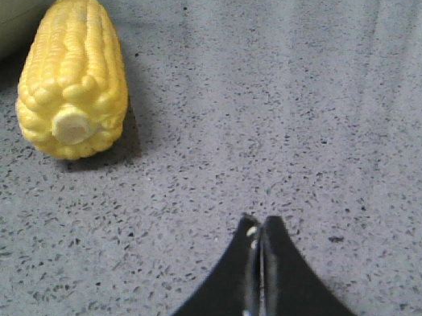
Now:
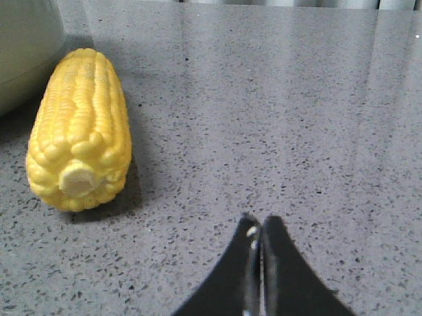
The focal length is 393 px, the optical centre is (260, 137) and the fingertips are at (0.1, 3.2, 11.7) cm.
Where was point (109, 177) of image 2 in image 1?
[104, 123]
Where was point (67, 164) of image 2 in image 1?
[59, 108]
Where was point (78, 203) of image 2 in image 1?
[73, 151]
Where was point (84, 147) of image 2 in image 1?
[77, 90]
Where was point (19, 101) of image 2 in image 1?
[9, 50]
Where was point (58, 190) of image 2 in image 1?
[51, 137]
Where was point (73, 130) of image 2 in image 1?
[64, 72]
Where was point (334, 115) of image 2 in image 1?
[340, 65]
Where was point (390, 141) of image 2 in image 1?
[399, 91]
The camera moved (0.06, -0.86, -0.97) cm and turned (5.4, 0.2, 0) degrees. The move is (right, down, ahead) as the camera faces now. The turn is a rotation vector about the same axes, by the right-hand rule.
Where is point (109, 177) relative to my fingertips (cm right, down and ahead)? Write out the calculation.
Match in image 1: (104, 123)
Lens distortion: small
With the camera's turn undone = (104, 123) rotated by (-5.4, -0.2, 0) degrees = (102, 160)
Parallax in y = 160 − 177 = -17 px
Pixels from centre = 160 − 137 = 23 px
Depth = (focal length × move down − pixels from centre × move ahead) ÷ parallax = (393 × (-0.86) − 23 × (-0.97)) ÷ (-17) = (-337.98 − (-22.31)) ÷ (-17) = -315.67 ÷ (-17) = 18.6 cm
Right of the camera = (x − centre x) × depth ÷ focal length = (109 − 260) × 18.6 ÷ 393 = -7.1 cm
Down from the camera = (y − centre y) × depth ÷ focal length = (177 − 137) × 18.6 ÷ 393 = 1.9 cm
From the fingertips = (right, down, depth) − fingertips = (-7.1, 1.9, 18.6) − (0.1, 3.2, 11.7) = (-7.2, -1.3, 6.9) cm
Between the fingers? no
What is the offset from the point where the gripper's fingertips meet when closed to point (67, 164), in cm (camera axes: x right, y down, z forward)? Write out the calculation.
Match in image 1: (59, 108)
Lens distortion: small
With the camera's turn undone = (59, 108) rotated by (-5.4, -0.2, 0) degrees = (58, 145)
Parallax in y = 145 − 164 = -19 px
Pixels from centre = 145 − 137 = 8 px
Depth = (focal length × move down − pixels from centre × move ahead) ÷ parallax = (393 × (-0.86) − 8 × (-0.97)) ÷ (-19) = (-337.98 − (-7.76)) ÷ (-19) = -330.22 ÷ (-19) = 17.4 cm
Right of the camera = (x − centre x) × depth ÷ focal length = (67 − 260) × 17.4 ÷ 393 = -8.5 cm
Down from the camera = (y − centre y) × depth ÷ focal length = (164 − 137) × 17.4 ÷ 393 = 1.2 cm
From the fingertips = (right, down, depth) − fingertips = (-8.5, 1.2, 17.4) − (0.1, 3.2, 11.7) = (-8.6, -2.0, 5.7) cm
Between the fingers? no
